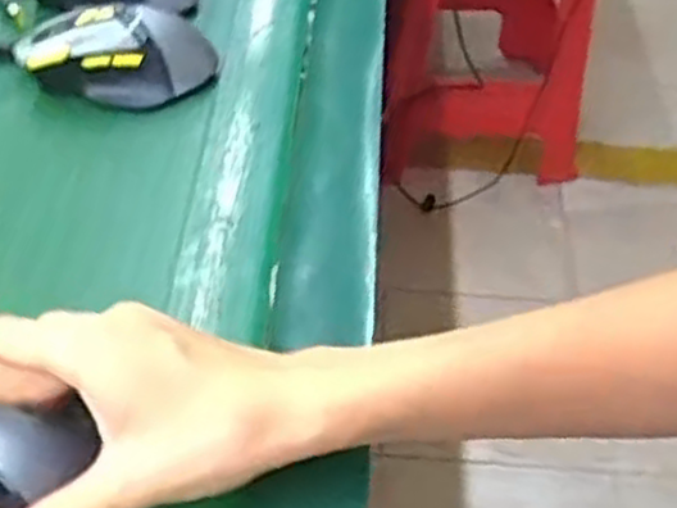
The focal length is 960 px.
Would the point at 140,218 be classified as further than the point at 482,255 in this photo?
No

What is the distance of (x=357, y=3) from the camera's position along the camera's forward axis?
0.69 metres

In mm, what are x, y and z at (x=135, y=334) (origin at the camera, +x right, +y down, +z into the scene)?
(-79, 31, 375)

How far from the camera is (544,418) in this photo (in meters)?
0.40

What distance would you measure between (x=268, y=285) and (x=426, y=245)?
3.267 ft

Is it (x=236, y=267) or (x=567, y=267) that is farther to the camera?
(x=567, y=267)

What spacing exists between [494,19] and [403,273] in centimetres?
63.7

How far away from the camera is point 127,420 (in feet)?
1.19

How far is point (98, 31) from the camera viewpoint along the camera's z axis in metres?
0.57

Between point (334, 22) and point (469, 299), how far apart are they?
0.82m

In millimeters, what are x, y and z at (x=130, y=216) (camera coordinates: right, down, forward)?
(-120, -22, 550)

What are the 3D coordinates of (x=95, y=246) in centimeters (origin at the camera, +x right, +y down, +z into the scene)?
(-13.6, -0.4, 53.4)

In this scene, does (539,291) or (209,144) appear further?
(539,291)

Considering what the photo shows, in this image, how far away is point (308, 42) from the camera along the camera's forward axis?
66.1 centimetres

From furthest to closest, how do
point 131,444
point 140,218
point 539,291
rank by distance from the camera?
point 539,291
point 140,218
point 131,444

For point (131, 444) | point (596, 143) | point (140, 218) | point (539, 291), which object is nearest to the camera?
point (131, 444)

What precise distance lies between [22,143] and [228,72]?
137 millimetres

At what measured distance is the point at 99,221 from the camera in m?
0.54

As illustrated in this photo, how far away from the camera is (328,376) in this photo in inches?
14.94

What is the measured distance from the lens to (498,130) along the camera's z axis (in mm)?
1539

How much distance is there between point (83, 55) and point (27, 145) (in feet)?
0.21

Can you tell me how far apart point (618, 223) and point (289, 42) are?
3.397 feet

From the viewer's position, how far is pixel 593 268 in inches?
59.16
